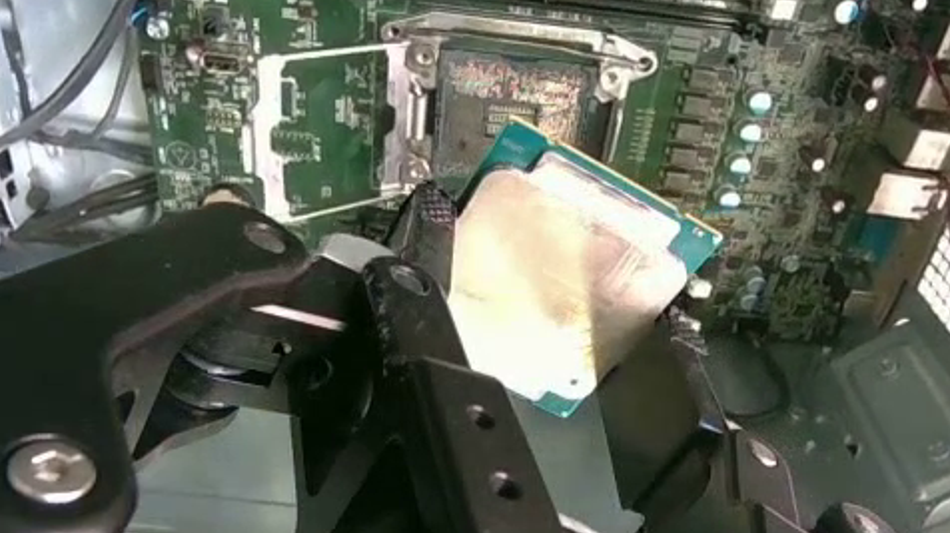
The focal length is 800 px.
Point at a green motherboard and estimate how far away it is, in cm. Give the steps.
Pixel: (691, 18)
Edge pixels: (148, 98), (933, 98)
Size in the image = 933 − 148 = 785 px
Real size ≈ 29.4 cm
Depth = focal length × real size / size in the image = 800 × 29.4 / 785 = 30.0 cm
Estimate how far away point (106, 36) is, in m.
0.26
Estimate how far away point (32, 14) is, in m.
0.30
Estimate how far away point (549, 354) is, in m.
0.15
